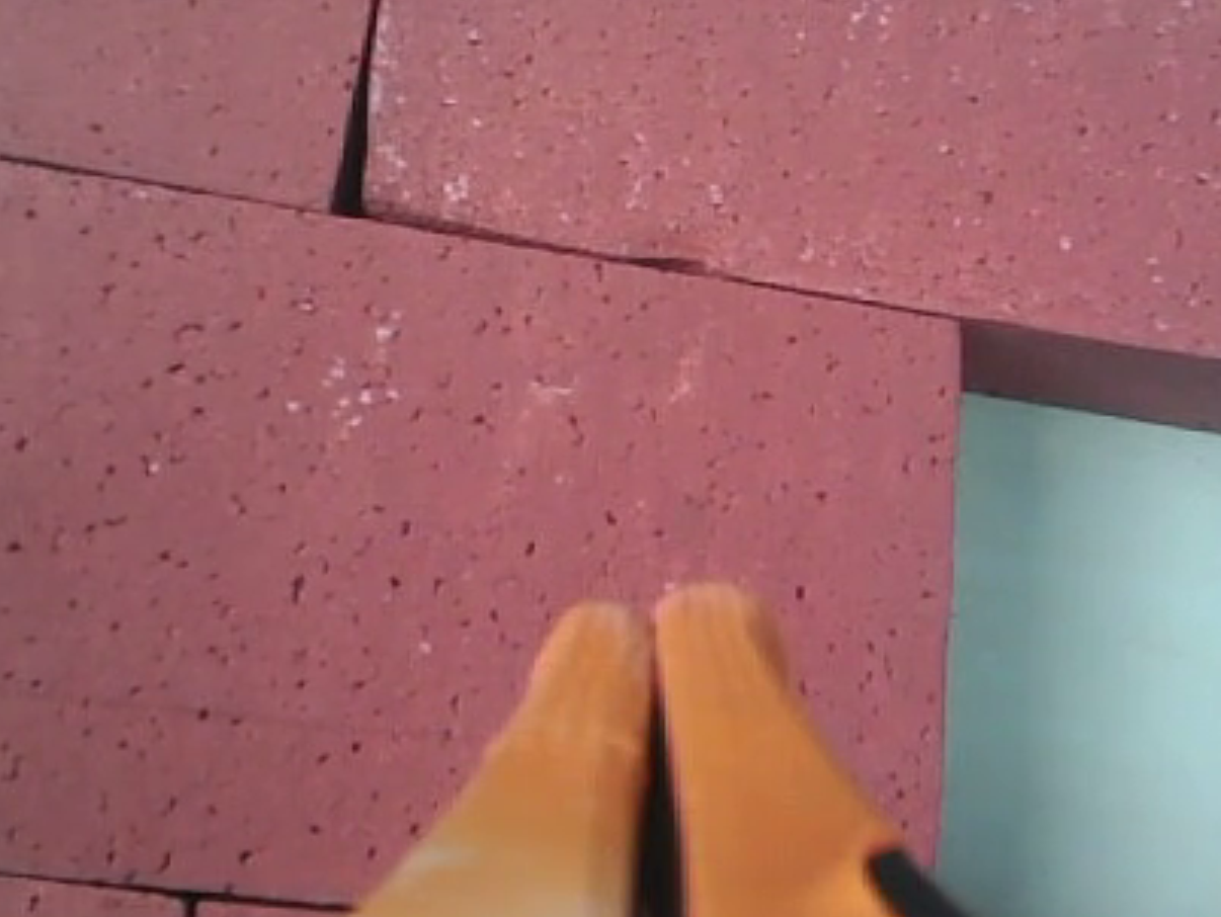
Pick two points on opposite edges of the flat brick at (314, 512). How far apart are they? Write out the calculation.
Real size ≈ 11.7 cm
Edges: (274, 894), (345, 227)
Apparent size = √((345 - 274)² + (894 - 227)²) = 671 px
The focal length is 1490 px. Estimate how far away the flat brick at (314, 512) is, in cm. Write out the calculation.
Depth = focal length × real size / apparent size = 1490 × 11.7 / 671 = 26.0 cm
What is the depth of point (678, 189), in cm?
29.8
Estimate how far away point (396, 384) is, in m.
0.277
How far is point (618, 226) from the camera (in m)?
0.294
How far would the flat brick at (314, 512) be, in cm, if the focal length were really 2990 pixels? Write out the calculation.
Depth = focal length × real size / apparent size = 2990 × 11.7 / 671 = 52.1 cm
